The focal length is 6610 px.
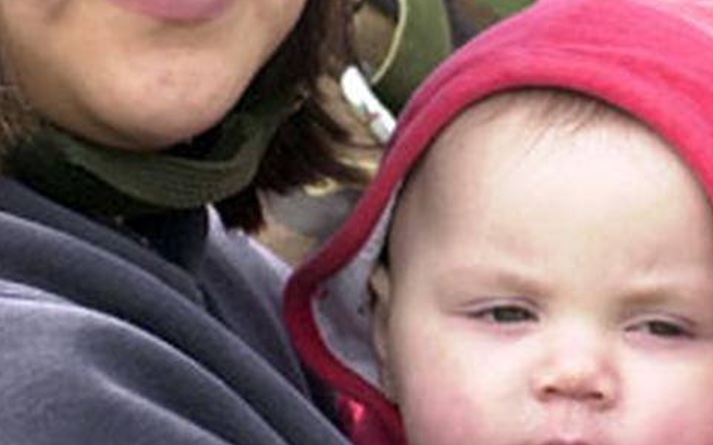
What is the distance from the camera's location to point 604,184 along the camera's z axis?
15.6ft

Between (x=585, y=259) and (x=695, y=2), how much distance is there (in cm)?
46

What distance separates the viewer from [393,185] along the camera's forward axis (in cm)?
496

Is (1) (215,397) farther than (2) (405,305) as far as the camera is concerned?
No

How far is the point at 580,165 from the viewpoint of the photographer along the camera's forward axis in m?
4.78

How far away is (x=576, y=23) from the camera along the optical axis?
16.3ft

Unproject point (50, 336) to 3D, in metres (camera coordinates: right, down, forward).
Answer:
(-0.18, 0.07, 3.80)

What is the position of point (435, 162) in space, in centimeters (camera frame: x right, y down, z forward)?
(6, -5, 494)

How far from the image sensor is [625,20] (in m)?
4.96

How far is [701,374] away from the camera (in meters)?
4.83

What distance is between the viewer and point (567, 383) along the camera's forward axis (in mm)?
4760

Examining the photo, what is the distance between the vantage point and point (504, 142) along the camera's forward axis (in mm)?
4851

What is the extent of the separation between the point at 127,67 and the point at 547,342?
63 cm

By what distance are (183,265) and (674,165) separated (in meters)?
0.41

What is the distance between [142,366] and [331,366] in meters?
1.15

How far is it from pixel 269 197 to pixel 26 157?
123 cm

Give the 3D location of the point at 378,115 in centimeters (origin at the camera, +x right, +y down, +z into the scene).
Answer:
(2, -9, 550)

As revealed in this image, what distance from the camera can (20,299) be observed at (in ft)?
12.6

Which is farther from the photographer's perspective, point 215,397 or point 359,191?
point 359,191

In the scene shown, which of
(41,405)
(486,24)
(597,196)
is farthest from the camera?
(486,24)

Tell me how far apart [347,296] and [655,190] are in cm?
41

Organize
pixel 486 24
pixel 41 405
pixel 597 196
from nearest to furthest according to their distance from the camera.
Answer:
pixel 41 405 < pixel 597 196 < pixel 486 24

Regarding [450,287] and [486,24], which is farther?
[486,24]
